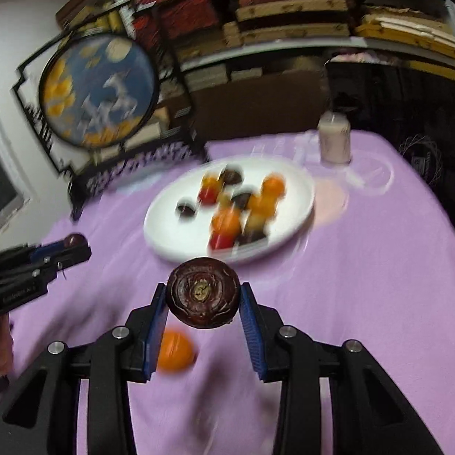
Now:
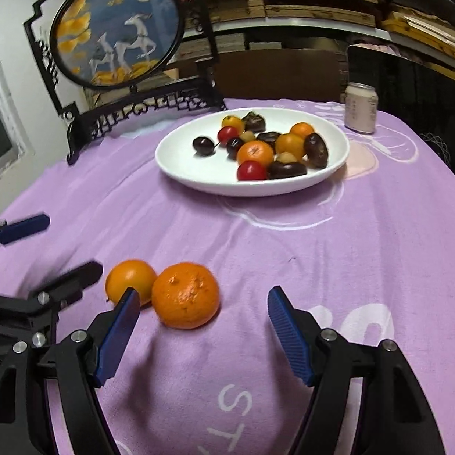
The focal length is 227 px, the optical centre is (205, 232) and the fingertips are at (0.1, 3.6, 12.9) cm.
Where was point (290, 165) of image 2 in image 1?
[258, 229]
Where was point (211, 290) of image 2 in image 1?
[186, 350]
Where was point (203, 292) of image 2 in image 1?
[179, 352]
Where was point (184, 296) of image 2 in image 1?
[168, 353]
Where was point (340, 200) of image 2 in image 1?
[304, 254]
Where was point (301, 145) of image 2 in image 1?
[268, 205]
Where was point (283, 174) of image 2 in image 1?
[251, 239]
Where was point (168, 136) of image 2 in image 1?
[155, 202]
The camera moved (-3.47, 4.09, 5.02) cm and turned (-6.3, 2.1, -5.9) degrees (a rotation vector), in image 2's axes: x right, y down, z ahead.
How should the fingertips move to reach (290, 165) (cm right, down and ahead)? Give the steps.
In image 1: (258, 229)
Lens distortion: too large to triangulate
Depth ≈ 19.1 cm
Right of the camera ≈ 7.8 cm
Down from the camera ≈ -6.1 cm
From the fingertips = (right, down, depth) − fingertips = (7.8, -6.1, 19.1) − (0.1, 3.6, 12.9) = (7.7, -9.7, 6.2) cm
Between the fingers? no
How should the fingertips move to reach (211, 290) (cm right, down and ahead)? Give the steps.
In image 1: (186, 350)
Lens distortion: too large to triangulate
Depth ≈ 13.6 cm
Right of the camera = (x − centre x) × depth / focal length = (211 − 205) × 13.6 / 227 = 0.4 cm
Down from the camera = (y − centre y) × depth / focal length = (290 − 232) × 13.6 / 227 = 3.5 cm
From the fingertips = (right, down, depth) − fingertips = (0.4, 3.5, 13.6) − (0.1, 3.6, 12.9) = (0.3, -0.1, 0.7) cm
Between the fingers? maybe
